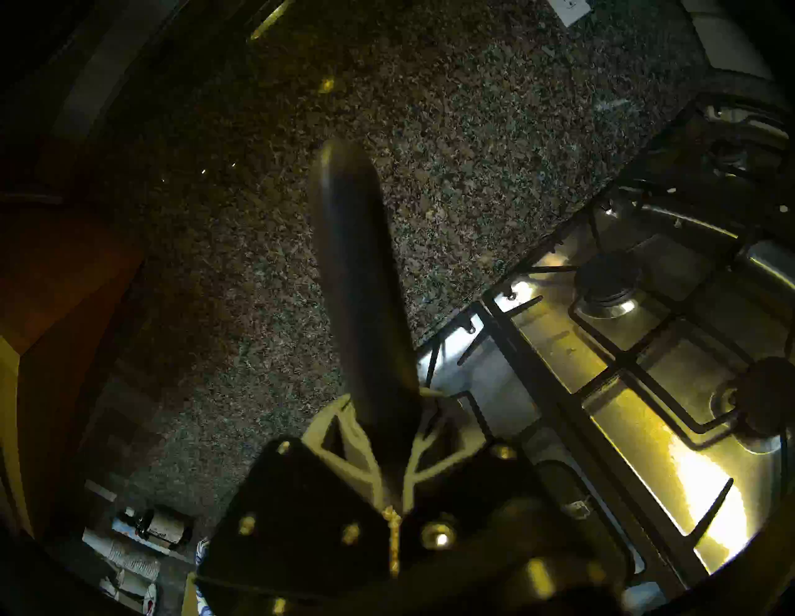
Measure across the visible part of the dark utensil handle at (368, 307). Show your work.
True size ≈ 2.1 cm
Endpoints: (329, 316), (402, 301)
Size in the image = √((402 − 329)² + (316 − 301)²) = 75 px
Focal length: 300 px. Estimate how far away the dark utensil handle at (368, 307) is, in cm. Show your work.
Distance = focal length × true size / size in the image = 300 × 2.1 / 75 = 8.4 cm
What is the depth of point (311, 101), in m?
0.382
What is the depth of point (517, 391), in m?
0.343
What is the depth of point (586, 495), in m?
0.138
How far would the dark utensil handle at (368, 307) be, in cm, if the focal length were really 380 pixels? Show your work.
Distance = focal length × true size / size in the image = 380 × 2.1 / 75 = 10.6 cm
